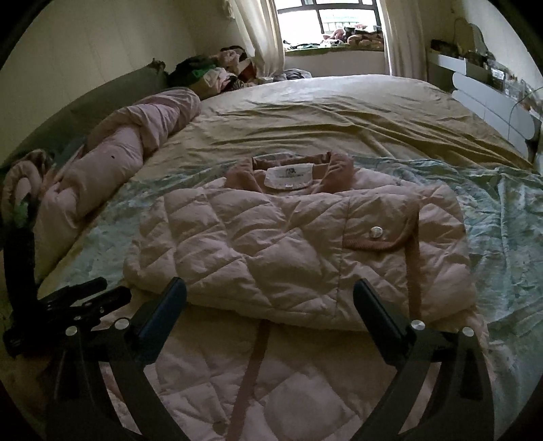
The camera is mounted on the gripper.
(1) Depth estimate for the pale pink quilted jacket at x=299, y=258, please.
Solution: Around 19.9 cm.
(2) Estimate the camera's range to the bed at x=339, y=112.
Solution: Around 58.3 cm.
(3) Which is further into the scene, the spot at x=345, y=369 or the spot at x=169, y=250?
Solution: The spot at x=169, y=250.
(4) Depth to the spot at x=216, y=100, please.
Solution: Around 130.1 cm.
